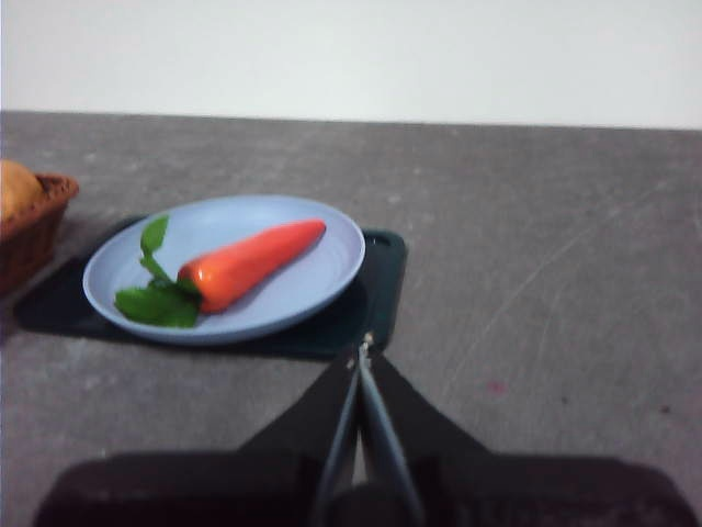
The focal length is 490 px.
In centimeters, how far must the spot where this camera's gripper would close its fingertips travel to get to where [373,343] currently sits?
19.4

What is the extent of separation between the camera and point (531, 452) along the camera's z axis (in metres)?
0.252

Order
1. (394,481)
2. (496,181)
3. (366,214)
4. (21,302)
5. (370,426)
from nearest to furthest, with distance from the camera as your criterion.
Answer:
(394,481) → (370,426) → (21,302) → (366,214) → (496,181)

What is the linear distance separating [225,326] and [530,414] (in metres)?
0.195

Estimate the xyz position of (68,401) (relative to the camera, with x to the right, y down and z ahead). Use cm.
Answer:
(-16.8, 8.1, 28.8)

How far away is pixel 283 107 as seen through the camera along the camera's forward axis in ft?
2.572

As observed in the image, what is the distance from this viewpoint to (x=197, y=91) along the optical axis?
79.6 cm

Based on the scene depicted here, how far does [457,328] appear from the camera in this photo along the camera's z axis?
0.336 meters

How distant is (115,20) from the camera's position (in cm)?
76.1

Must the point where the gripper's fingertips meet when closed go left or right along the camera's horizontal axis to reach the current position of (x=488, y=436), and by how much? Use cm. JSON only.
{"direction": "right", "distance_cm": 6.7}

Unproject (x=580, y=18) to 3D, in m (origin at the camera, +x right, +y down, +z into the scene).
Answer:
(0.288, -0.318, 0.648)

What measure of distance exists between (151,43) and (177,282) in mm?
612

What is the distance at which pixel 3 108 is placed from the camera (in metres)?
0.875

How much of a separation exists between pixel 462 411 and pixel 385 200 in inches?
11.17

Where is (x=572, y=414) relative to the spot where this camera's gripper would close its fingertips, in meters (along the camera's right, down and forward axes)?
(0.115, 0.054, 0.149)

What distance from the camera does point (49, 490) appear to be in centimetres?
23.9

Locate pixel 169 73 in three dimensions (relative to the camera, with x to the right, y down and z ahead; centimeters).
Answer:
(-30.2, -30.0, 78.9)

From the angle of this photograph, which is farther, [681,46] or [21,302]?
[681,46]

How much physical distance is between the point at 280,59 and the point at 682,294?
61.8cm

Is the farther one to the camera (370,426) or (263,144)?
(263,144)

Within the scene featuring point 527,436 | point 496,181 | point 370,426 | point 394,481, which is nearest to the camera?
point 394,481

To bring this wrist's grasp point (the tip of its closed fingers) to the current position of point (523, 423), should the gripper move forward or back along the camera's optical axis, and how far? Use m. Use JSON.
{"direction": "forward", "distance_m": 0.145}

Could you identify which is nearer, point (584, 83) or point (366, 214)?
point (366, 214)

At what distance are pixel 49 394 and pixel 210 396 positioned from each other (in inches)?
3.75

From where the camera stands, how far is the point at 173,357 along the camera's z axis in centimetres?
31.8

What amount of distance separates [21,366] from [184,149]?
0.414 metres

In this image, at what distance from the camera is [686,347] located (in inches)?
12.41
